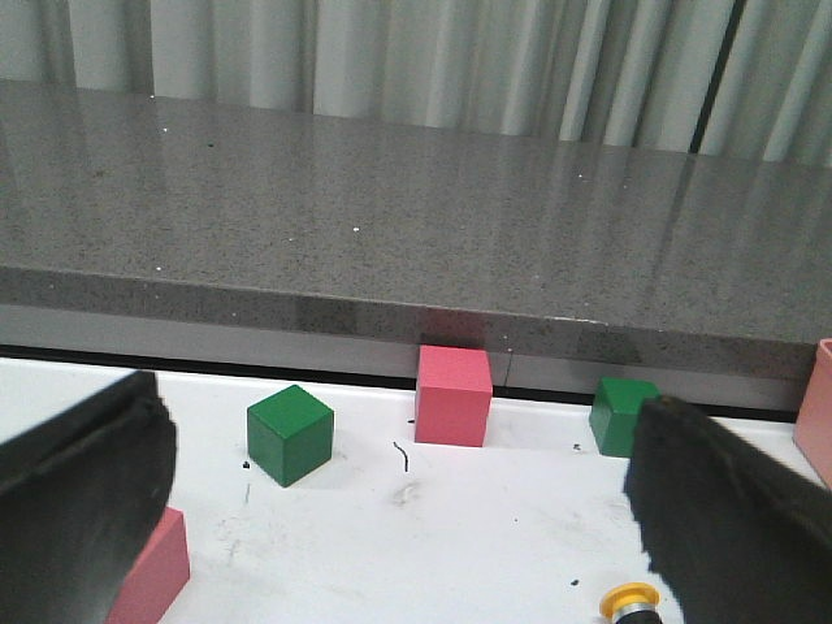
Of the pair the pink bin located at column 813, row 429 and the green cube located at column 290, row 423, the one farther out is the pink bin.
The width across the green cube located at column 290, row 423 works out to 7.4 cm.
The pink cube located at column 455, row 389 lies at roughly 51.5 cm from the camera.
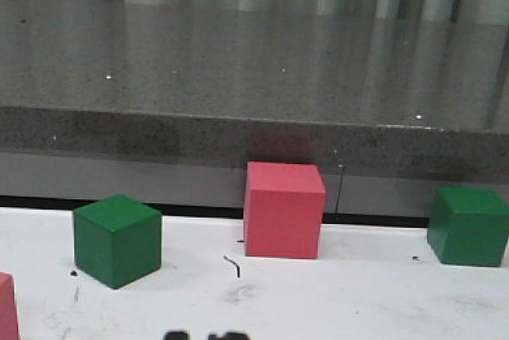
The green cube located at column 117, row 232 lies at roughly 44.9 cm from the camera.
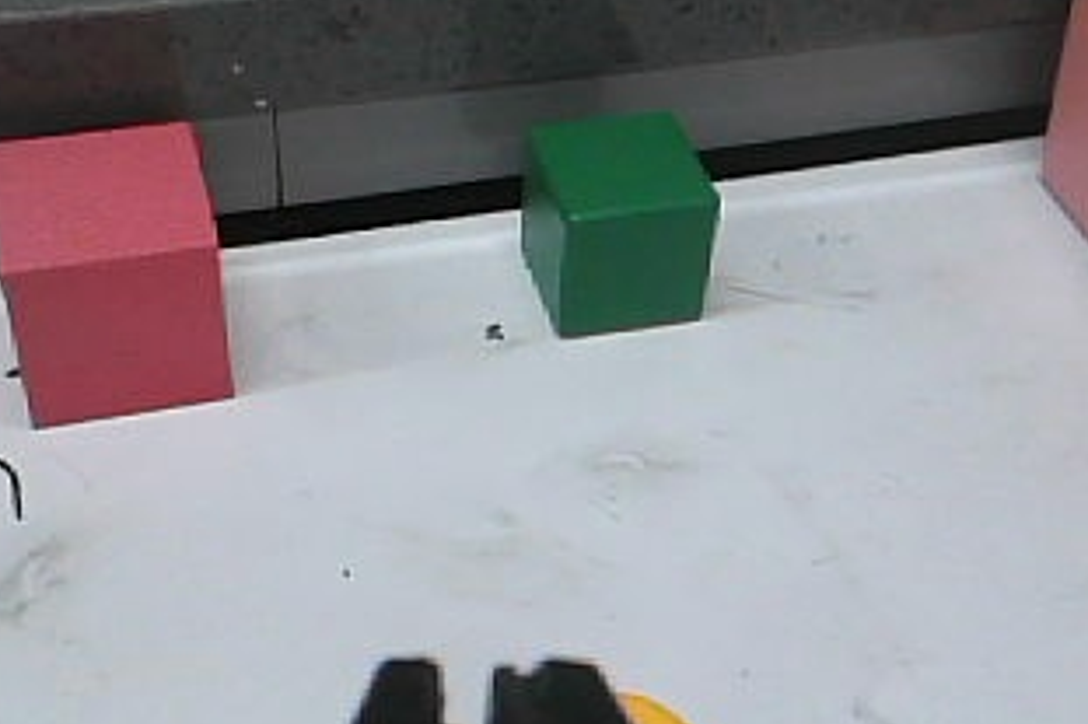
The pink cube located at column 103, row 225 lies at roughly 47.6 cm from the camera.
